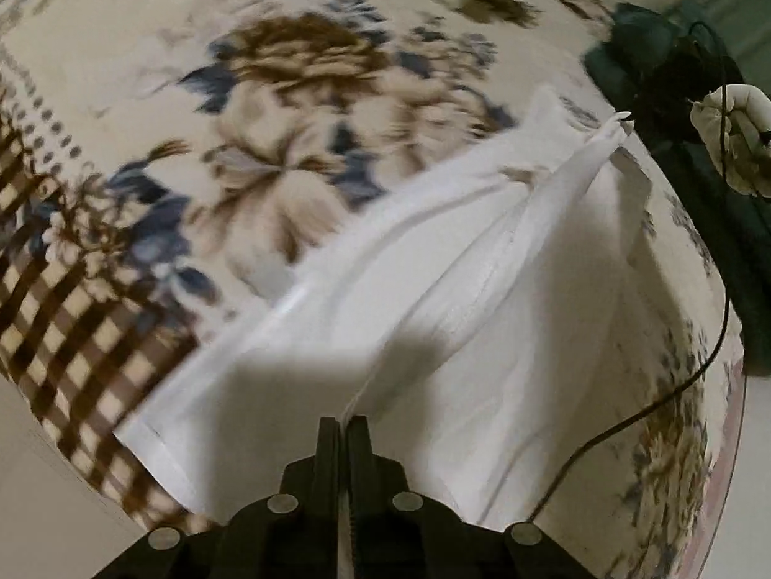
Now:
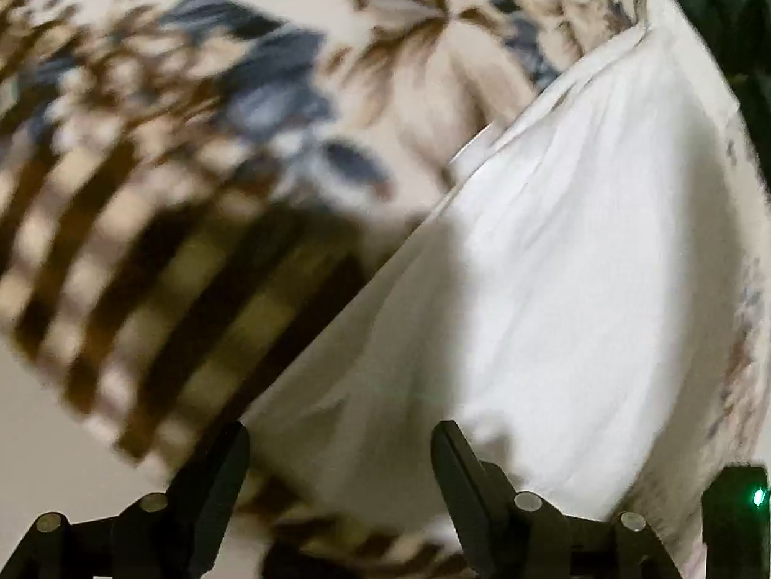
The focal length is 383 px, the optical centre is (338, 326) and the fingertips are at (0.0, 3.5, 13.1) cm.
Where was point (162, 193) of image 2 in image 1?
[95, 294]
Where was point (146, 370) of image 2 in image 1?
[77, 394]
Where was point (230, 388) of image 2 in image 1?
[117, 411]
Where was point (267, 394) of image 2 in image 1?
[137, 415]
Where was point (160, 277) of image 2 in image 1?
[90, 339]
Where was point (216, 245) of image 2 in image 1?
[119, 325]
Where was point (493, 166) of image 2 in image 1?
[290, 277]
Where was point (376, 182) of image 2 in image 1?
[208, 292]
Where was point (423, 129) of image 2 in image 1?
[246, 255]
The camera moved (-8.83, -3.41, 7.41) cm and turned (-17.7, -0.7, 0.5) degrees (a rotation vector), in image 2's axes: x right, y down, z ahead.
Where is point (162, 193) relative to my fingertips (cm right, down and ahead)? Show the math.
Same point in image 1: (95, 294)
Lens distortion: too large to triangulate
Depth by eye: about 11.1 cm
Right of the camera: about -5.8 cm
Down from the camera: about -4.4 cm
From the fingertips = (right, down, depth) - fingertips = (-5.8, -4.4, 11.1) - (0.0, 3.5, 13.1) = (-5.8, -7.9, -2.0) cm
Would closing now pinch that exact spot? no
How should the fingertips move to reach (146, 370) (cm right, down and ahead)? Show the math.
Same point in image 1: (77, 394)
Lens distortion: too large to triangulate
Depth by eye: about 12.1 cm
Right of the camera: about -6.7 cm
Down from the camera: about 1.5 cm
From the fingertips = (right, down, depth) - fingertips = (-6.7, 1.5, 12.1) - (0.0, 3.5, 13.1) = (-6.7, -2.0, -1.0) cm
Would closing now pinch that exact spot? no
